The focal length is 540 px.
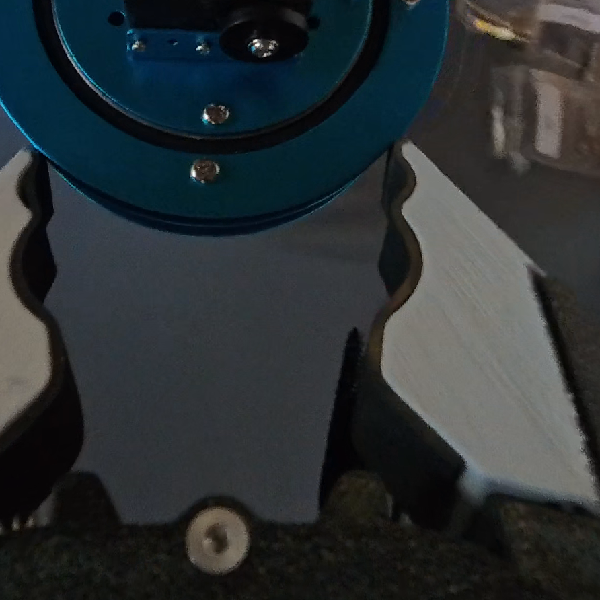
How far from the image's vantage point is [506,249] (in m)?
0.100

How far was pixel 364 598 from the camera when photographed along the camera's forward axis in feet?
0.181

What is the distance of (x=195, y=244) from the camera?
0.206m

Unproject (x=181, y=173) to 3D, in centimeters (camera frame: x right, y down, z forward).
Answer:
(-2.7, -3.0, 11.8)

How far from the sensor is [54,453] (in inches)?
2.91

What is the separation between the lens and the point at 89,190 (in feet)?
0.394

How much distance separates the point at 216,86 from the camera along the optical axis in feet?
0.394

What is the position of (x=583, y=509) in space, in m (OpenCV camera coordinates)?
(0.029, 0.021, 0.069)

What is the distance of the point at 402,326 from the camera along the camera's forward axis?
0.276 ft

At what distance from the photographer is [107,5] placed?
0.116m

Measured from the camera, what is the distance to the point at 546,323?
8.7 centimetres
